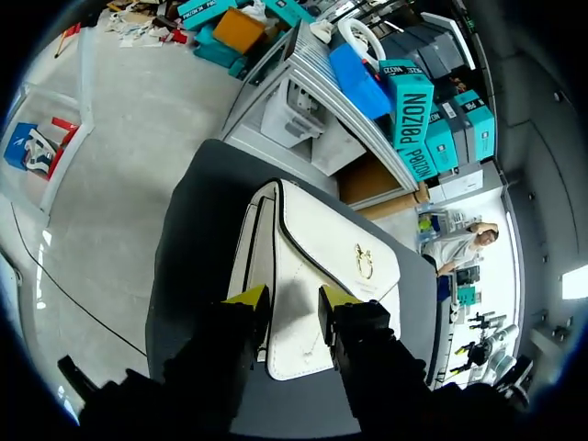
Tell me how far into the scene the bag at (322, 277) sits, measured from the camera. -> Estimated at 12.4 centimeters.
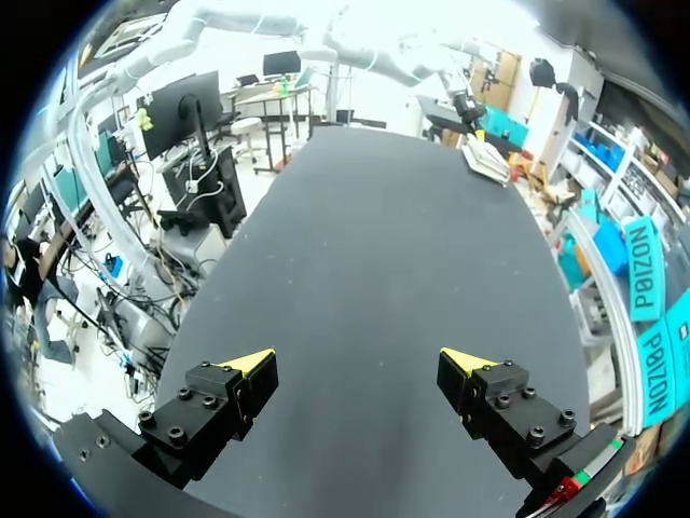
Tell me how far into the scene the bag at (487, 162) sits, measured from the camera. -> Estimated at 55.5 centimeters.
